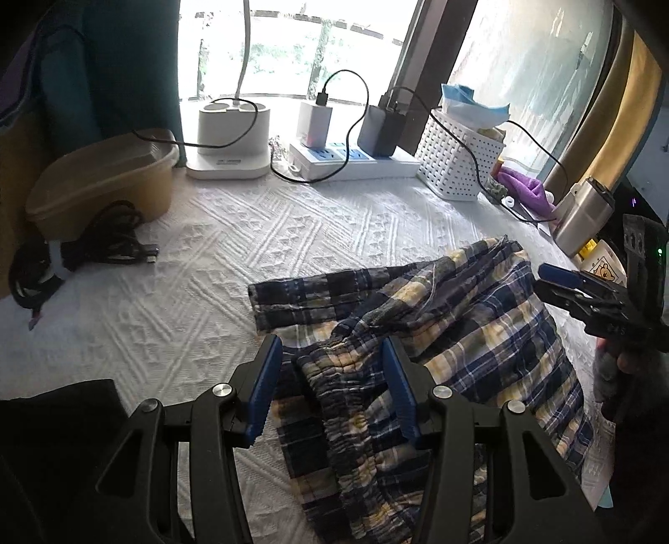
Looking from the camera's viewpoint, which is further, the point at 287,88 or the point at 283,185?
the point at 287,88

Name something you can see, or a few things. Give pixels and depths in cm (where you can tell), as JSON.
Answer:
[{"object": "white basket", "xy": [459, 159], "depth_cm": 28.8}, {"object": "steel tumbler", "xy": [584, 214]}, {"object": "white textured cloth", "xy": [259, 233], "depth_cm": 21.1}, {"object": "power strip", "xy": [351, 161], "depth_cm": 29.0}, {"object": "tan tub", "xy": [104, 180]}]

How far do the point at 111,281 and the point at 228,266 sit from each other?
0.322 ft

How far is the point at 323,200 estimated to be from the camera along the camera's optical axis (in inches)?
10.41

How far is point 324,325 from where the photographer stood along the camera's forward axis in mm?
157

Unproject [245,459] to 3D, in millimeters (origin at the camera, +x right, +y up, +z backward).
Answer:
(-46, -95, -104)

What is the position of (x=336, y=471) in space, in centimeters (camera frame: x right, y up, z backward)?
(0.2, -9.1, -9.6)

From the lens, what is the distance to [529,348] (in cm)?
12.6

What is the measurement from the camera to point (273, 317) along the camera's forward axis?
0.488 ft

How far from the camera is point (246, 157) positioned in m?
0.269

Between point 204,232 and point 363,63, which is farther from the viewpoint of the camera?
point 363,63

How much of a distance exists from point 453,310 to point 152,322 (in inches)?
7.45

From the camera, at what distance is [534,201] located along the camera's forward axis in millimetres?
378

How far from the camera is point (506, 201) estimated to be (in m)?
0.400

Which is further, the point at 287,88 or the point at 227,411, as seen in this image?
the point at 287,88

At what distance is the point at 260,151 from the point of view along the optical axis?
11.04 inches

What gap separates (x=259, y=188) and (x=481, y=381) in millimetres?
260

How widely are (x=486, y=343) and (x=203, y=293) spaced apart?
0.595ft
